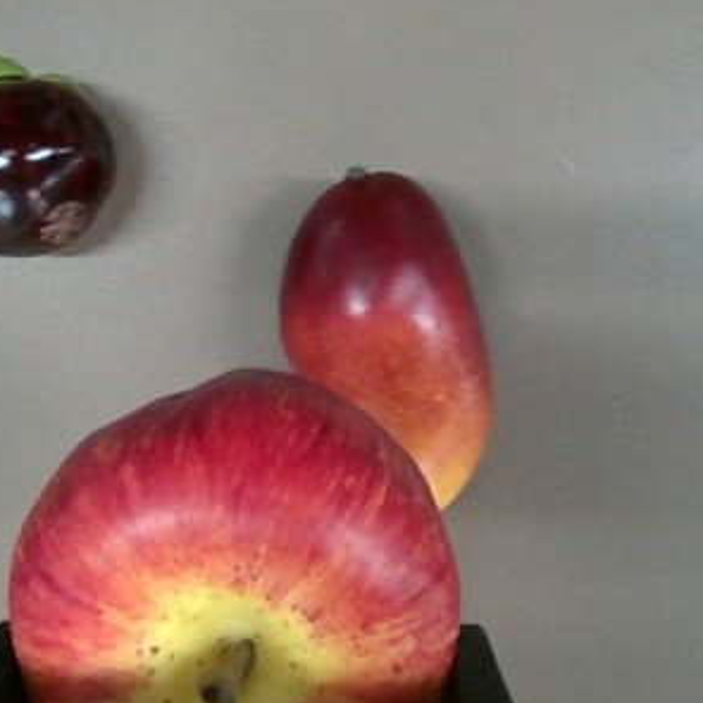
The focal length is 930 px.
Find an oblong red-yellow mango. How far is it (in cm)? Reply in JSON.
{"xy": [384, 332], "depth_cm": 29.2}
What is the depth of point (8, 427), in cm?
35.3
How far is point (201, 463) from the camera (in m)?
0.13
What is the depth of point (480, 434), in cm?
31.1
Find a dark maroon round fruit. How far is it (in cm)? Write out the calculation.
Position in the image: (20, 163)
Opposite edges: (21, 77), (21, 256)
Apparent size = 256 - 77 = 179 px
Actual size ~ 5.7 cm
Distance = focal length * actual size / apparent size = 930 * 5.7 / 179 = 29.6 cm
